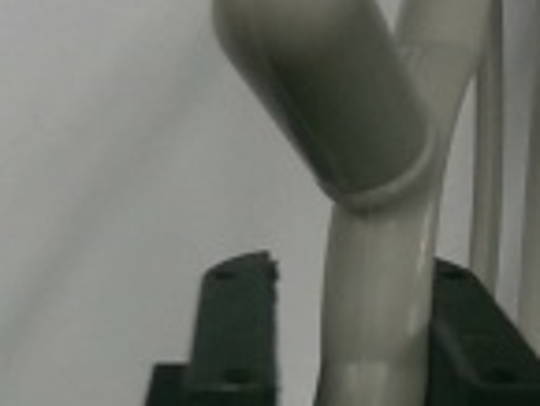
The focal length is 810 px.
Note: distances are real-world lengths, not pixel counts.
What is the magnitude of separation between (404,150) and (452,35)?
1.04 inches

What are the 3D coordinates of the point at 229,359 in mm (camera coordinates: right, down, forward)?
(-4, 16, 81)

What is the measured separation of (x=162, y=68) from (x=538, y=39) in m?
0.126

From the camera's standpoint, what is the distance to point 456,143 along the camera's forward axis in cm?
25.7

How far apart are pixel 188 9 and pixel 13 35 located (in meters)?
0.060

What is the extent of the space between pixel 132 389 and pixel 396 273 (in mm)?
147

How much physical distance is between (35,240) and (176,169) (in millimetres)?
48

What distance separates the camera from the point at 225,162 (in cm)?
25.4

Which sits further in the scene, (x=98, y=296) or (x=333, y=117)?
(x=98, y=296)

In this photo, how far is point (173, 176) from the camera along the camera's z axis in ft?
0.826

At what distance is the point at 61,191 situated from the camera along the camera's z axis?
24.8 cm

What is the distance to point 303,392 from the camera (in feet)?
0.718

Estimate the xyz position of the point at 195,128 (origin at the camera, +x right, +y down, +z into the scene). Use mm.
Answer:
(-24, -23, 260)

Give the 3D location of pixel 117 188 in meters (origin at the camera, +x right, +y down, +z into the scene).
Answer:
(-0.047, -0.004, 0.249)

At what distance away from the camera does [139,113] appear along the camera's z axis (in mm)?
263

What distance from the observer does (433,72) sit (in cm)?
10.3

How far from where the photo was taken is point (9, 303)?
231 mm

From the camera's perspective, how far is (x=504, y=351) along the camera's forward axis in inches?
3.22
